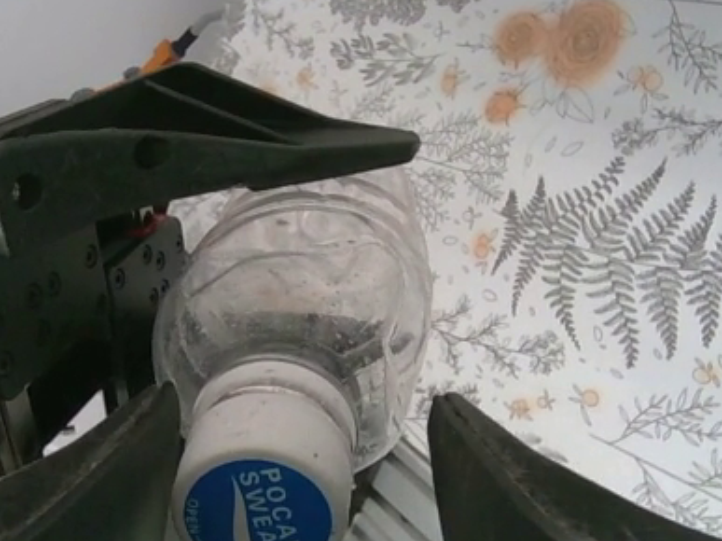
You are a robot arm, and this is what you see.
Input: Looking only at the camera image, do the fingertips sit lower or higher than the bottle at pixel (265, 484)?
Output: Higher.
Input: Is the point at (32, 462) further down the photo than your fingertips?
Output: Yes.
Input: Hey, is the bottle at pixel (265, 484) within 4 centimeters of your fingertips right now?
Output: Yes.
